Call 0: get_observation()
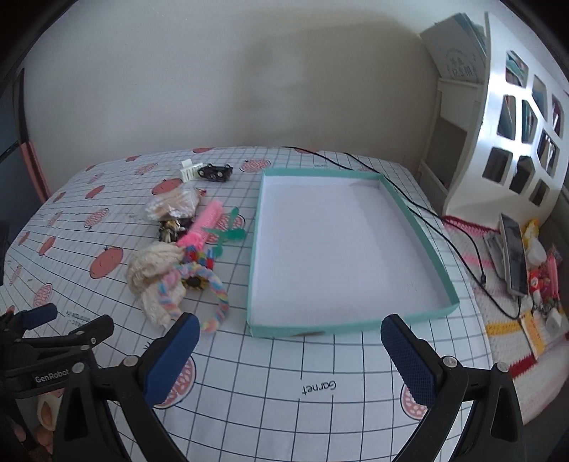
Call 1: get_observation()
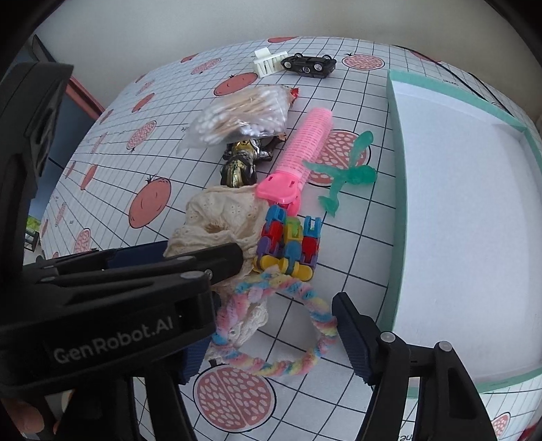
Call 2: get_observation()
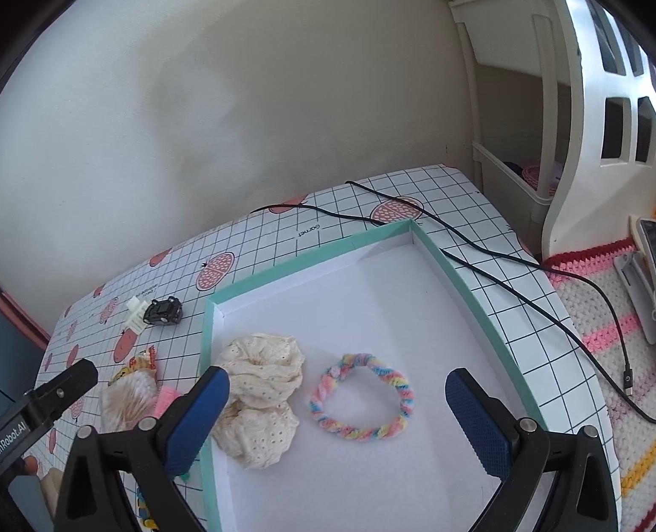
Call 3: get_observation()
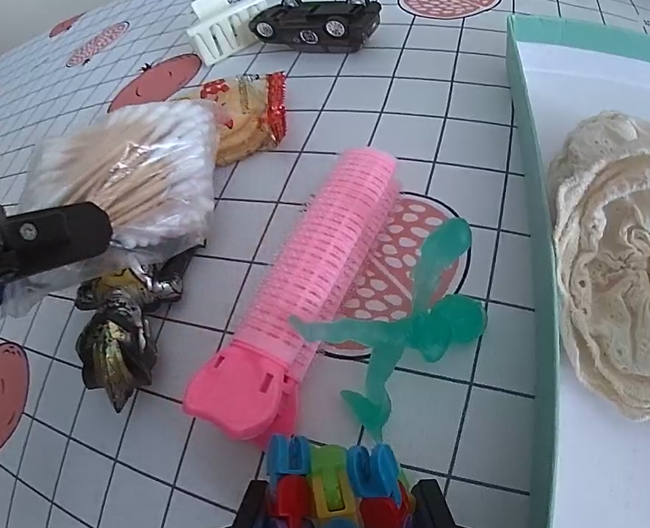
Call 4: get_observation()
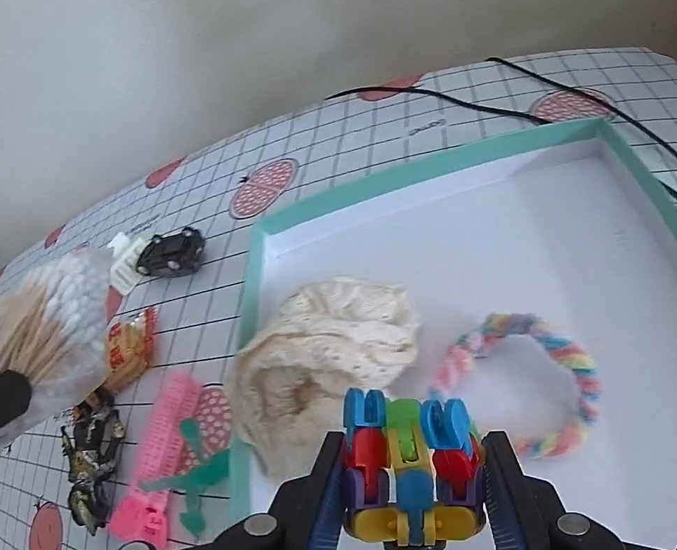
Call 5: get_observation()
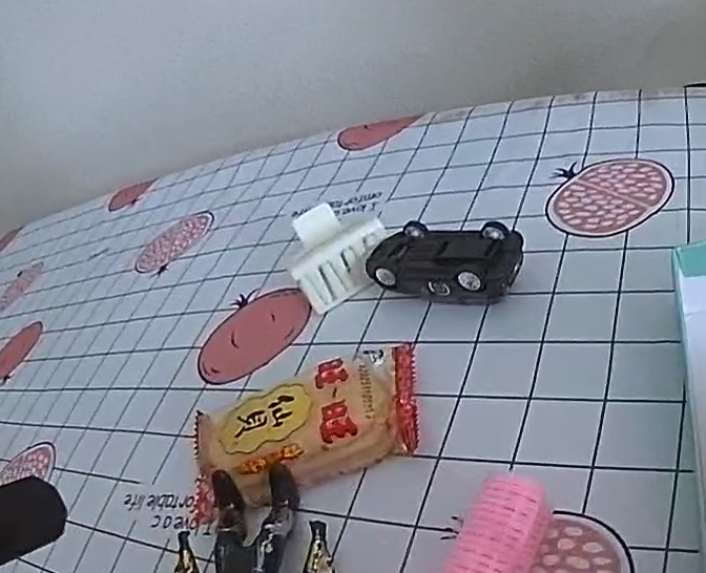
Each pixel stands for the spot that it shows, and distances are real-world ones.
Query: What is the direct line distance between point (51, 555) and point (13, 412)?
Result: 6.7 inches
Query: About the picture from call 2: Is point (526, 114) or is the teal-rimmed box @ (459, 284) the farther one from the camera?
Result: point (526, 114)
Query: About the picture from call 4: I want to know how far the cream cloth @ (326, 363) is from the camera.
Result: 6.5 inches
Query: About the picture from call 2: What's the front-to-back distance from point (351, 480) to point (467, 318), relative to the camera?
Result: 2.1 inches
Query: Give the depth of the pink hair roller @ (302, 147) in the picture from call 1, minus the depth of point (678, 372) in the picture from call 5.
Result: -2.5 inches
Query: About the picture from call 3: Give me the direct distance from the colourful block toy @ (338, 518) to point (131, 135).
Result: 5.5 inches
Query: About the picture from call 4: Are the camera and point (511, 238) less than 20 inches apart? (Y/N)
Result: Y
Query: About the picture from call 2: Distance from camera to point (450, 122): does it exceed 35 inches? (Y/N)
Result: N
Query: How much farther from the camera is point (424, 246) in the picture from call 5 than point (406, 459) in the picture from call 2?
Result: 6.6 inches
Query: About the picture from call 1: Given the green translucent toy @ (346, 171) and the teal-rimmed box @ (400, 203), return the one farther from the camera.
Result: the green translucent toy
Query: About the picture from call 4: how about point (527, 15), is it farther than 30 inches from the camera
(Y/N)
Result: N
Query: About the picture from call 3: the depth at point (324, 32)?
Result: 8.6 inches
